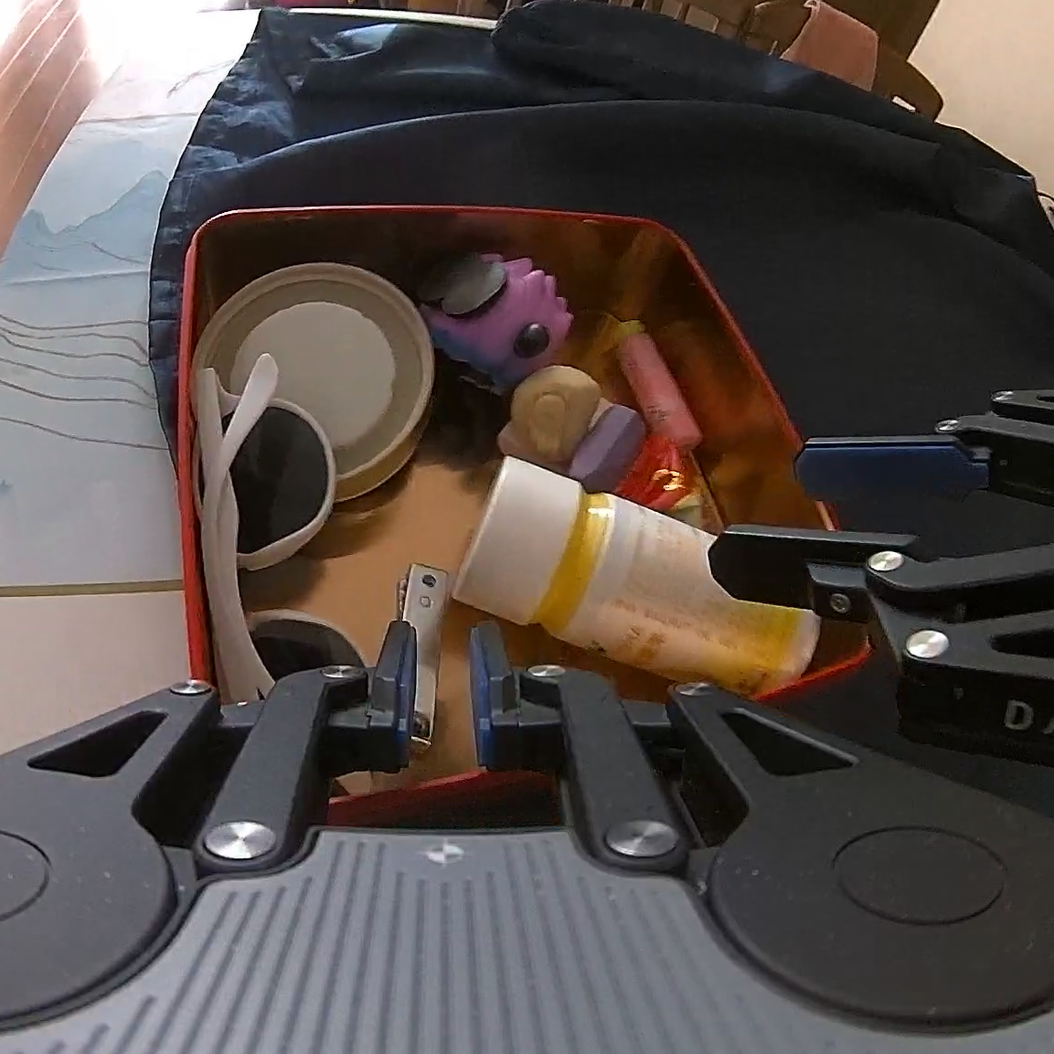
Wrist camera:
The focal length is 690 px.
Tell me if the white-capped yellow bottle located at (x=614, y=577) would slide into a 2.8cm opening without touching the sides.
Answer: No.
Could you tell me how far apart the dark blue cloth located at (x=888, y=263) and the white-capped yellow bottle located at (x=614, y=577) really are?
Answer: 39.9cm.
Please tell me the depth of the white-capped yellow bottle located at (x=614, y=577) as seen from the camera.
Answer: 17.5cm.
